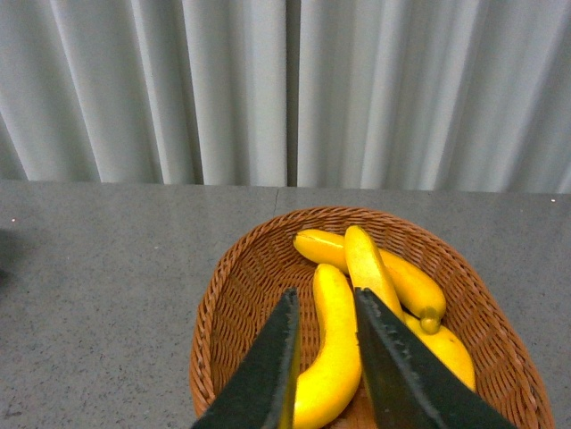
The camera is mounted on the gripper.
1. Of the spot at (453,105) and the spot at (68,259), which is a longer way from the camera?
spot at (453,105)
2. How far is the spot at (511,306) to the spot at (483,312), in mm? Digits only.
121
3. Checking: how far is the bright yellow curved bananas at (368,264) from my camera right now, in mm? Digits only.
346
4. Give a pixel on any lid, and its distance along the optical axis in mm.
no lid in this image
